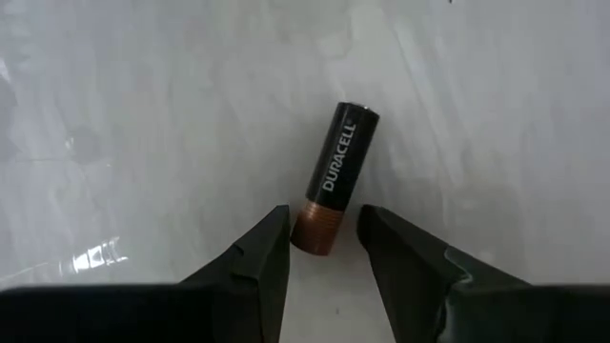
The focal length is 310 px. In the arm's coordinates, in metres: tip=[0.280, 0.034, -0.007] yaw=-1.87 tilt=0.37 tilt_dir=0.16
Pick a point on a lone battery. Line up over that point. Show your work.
Lone battery: pixel (334, 177)
Going straight down, the gripper lands at: (332, 225)
Error right in the image ~ 0.001 m
Error up in the image ~ 0.017 m
Image right, in the arm's axes = (cos(yaw), sin(yaw)) = (cos(-1.87), sin(-1.87)) = (-0.295, -0.956)
Image up, in the arm's axes = (-sin(yaw), cos(yaw)) = (0.956, -0.295)
Move = error right * image right + error up * image up = 0.001 * (-0.295, -0.956) + 0.017 * (0.956, -0.295) = (0.016, -0.006) m
Goal = tip + move = (0.280, 0.034) + (0.016, -0.006) = (0.296, 0.028) m
Distance to move = sqrt(0.016**2 + (-0.006)**2) = 0.017 m
Lined up already (within 0.02 m)? 0.017 < 0.02, so yes
